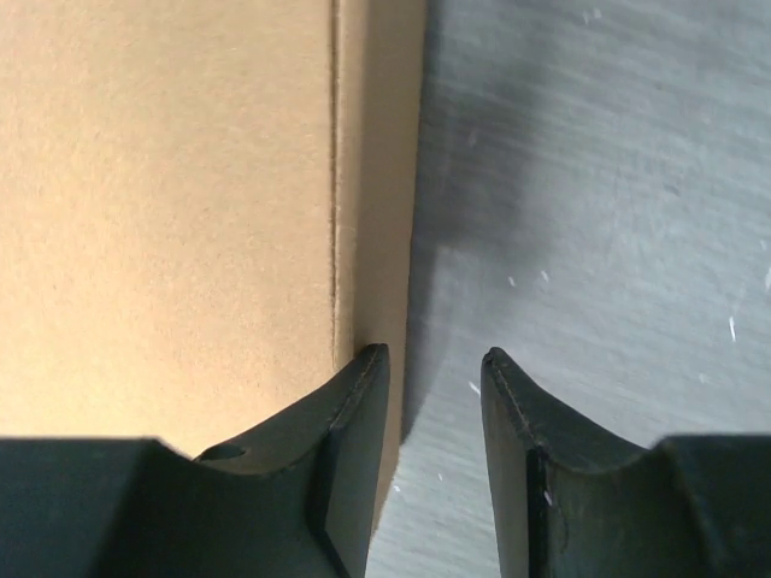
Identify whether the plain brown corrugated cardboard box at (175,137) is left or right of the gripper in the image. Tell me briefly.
Left, no doubt.
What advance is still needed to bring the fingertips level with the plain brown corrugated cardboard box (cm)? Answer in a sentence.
The plain brown corrugated cardboard box is 2.6 centimeters ahead.
